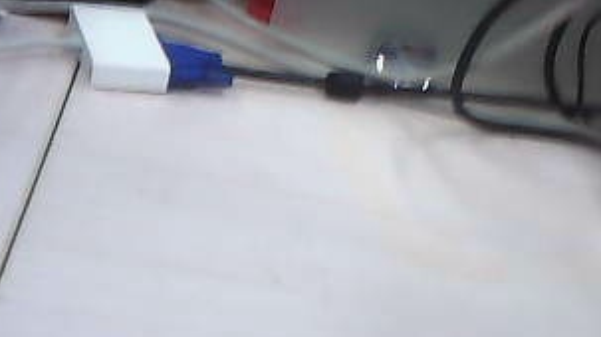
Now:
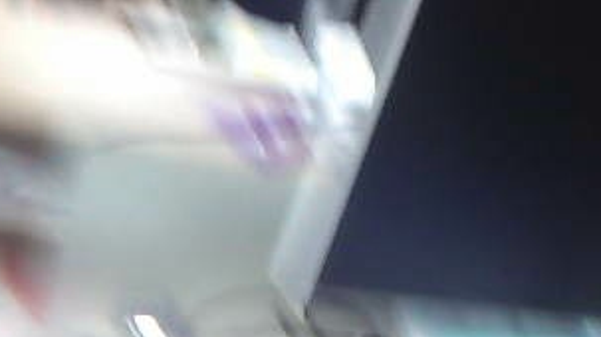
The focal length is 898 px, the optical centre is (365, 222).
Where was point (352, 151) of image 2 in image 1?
out of view
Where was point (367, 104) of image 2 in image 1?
out of view
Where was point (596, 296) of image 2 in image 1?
out of view
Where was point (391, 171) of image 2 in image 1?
out of view
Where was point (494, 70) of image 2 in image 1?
out of view
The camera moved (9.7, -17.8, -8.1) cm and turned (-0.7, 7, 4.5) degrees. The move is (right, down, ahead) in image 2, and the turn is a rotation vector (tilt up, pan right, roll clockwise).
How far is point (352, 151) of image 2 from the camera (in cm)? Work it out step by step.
In image 1: out of view, so can't triangulate
Depth ≈ 39.5 cm
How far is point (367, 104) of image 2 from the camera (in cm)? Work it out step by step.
In image 1: out of view, so can't triangulate
Depth ≈ 38.2 cm
